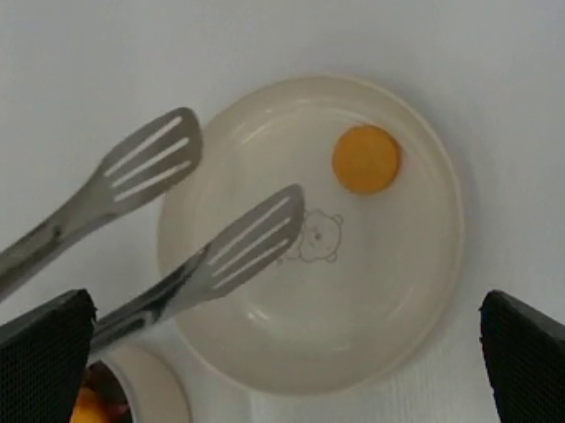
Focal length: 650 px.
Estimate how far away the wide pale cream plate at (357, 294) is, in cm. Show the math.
True size ≈ 19.4 cm
Opposite edges: (265, 87), (360, 381)
Size in pixels = √((360 − 265)² + (381 − 87)²) = 309 px
Distance = focal length × true size ÷ size in pixels = 650 × 19.4 ÷ 309 = 40.8 cm
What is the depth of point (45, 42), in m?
0.537
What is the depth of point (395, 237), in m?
0.389
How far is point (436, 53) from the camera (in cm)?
40.9
